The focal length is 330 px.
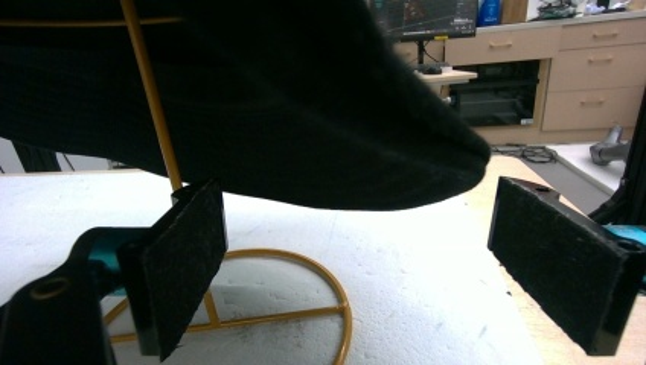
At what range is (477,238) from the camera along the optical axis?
29.3 centimetres

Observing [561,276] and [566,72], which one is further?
[566,72]

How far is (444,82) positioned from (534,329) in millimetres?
1441

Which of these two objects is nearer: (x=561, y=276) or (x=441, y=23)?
(x=561, y=276)

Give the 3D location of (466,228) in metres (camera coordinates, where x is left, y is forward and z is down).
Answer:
(-0.135, 0.310, 0.044)

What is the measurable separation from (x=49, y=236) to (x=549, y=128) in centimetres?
288.8

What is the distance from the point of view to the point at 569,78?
228.6 centimetres

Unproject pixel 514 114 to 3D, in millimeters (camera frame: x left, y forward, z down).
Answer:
(-1455, 2500, -512)

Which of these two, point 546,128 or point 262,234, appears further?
point 546,128

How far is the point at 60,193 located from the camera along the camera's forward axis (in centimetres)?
52.1

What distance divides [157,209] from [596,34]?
9.378ft

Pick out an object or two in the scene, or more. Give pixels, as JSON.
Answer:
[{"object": "yellow stand", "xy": [163, 120]}]

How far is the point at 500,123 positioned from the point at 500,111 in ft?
0.30

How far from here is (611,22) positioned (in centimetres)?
214.0

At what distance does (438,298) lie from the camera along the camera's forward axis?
0.750 feet

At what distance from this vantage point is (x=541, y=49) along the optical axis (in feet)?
7.35

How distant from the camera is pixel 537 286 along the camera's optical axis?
8.3 cm

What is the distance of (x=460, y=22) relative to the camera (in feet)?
5.51
